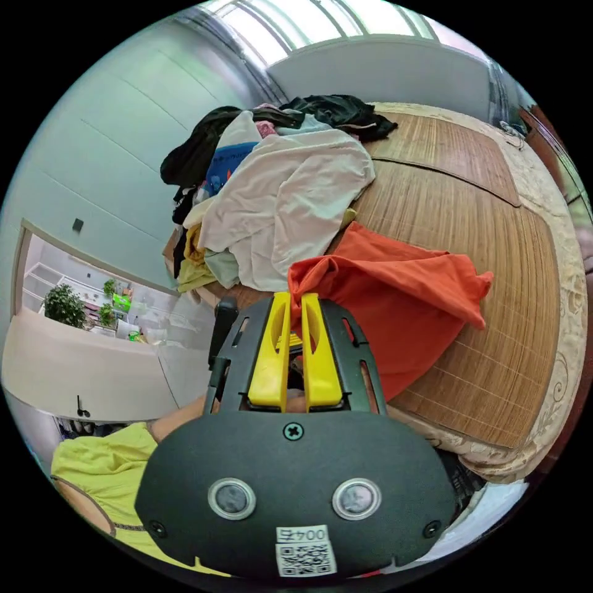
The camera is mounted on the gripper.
[request] Are the camera and the surface at [375, 235] separated by more than 30 cm? Yes or no?
[reply] yes
[request] Camera-to-surface at [228, 259] range?
[reply] 58.1 cm
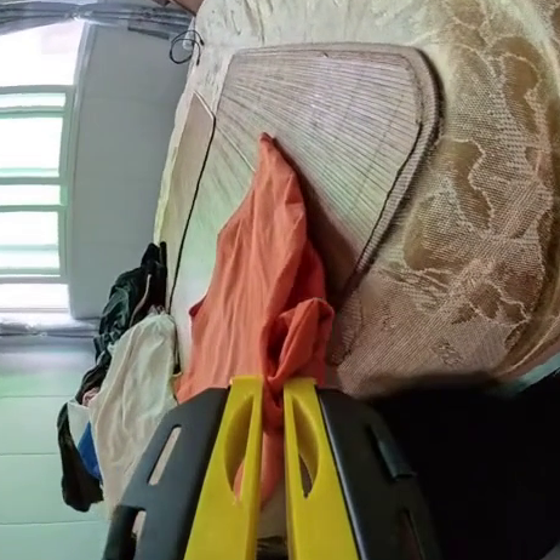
[request] Are the camera and the surface at [401, 103] separated by more than 40 cm? Yes or no?
[reply] no
[request] Camera-to-surface at [420, 251] range?
[reply] 21.1 cm
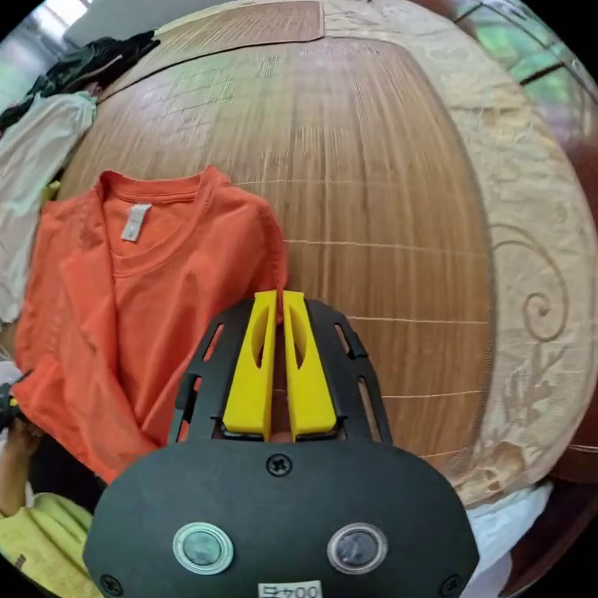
[request] Are the camera and the surface at [372, 339] separated by more than 45 cm? Yes or no?
[reply] no
[request] Camera-to-surface at [318, 242] range?
[reply] 20.3 cm
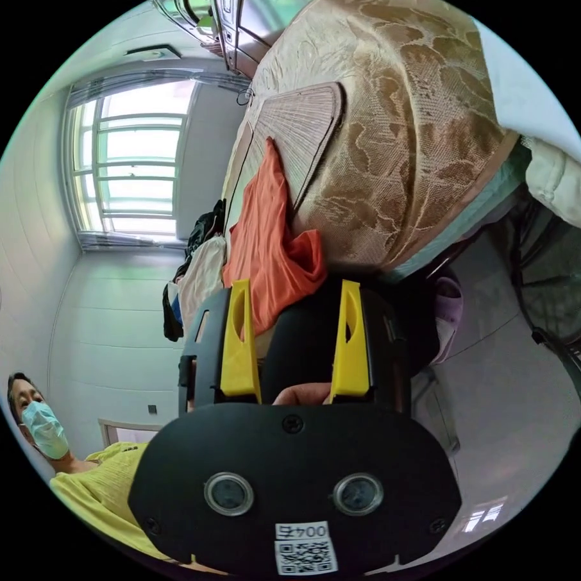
[request] Are the camera and the surface at [159, 188] separated by more than 90 cm? Yes or no?
[reply] yes
[request] Camera-to-surface at [152, 320] range?
[reply] 221.4 cm
